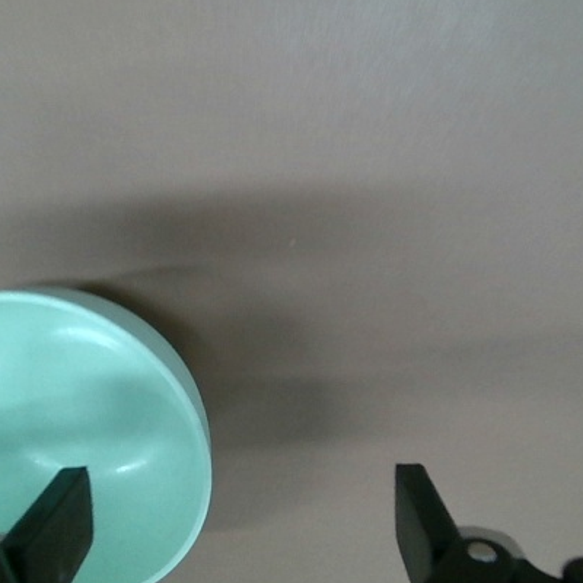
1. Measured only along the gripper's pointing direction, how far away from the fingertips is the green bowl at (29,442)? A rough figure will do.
Around 9 cm to go.
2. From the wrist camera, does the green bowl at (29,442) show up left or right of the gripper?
From what I can see, left.
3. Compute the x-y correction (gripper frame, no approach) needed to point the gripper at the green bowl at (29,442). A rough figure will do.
The gripper should go 10 cm to the left and 3 cm down.
